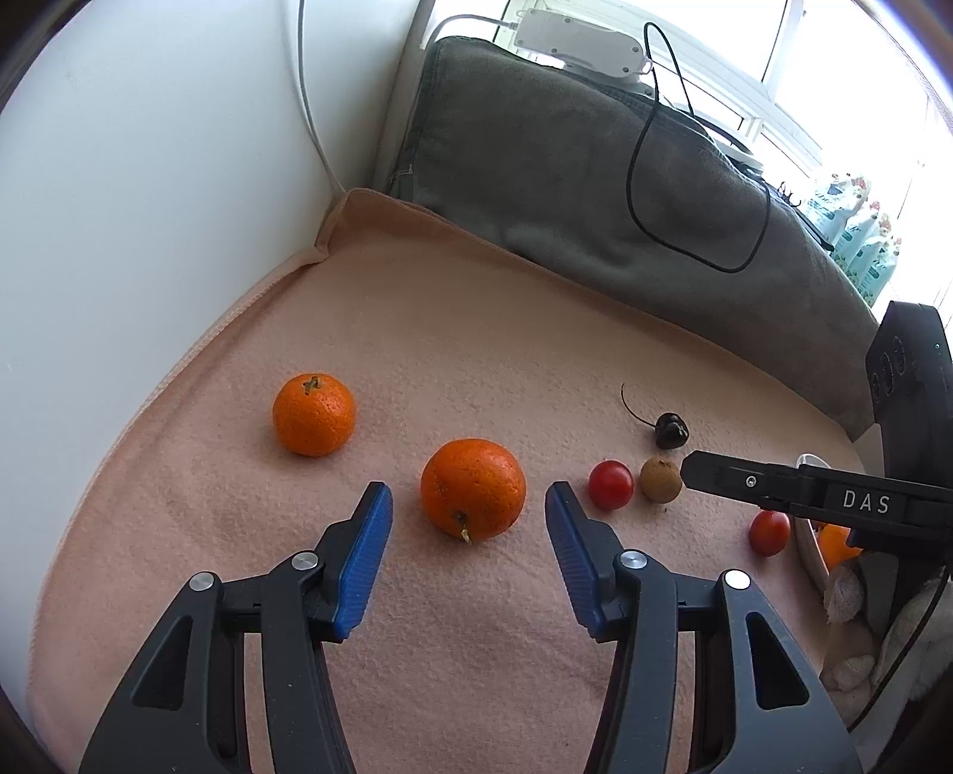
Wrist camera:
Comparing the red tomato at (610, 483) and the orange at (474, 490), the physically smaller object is the red tomato.
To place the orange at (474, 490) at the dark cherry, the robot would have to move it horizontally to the right in the image.
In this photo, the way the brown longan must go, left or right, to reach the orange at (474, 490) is left.
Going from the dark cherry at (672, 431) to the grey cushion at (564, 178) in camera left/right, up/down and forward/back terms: 5.0 centimetres to the left, 20.9 centimetres up and 5.5 centimetres forward.
